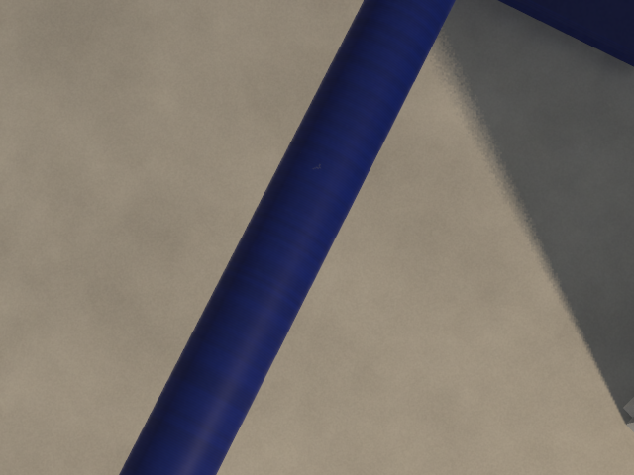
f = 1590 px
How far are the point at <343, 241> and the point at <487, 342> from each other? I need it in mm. 64 millimetres
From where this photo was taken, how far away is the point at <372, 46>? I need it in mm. 402 millimetres
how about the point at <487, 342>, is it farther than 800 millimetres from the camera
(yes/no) No
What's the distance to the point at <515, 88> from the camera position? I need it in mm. 593 millimetres
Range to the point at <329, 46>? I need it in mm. 592 millimetres
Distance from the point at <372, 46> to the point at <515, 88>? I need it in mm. 200 millimetres
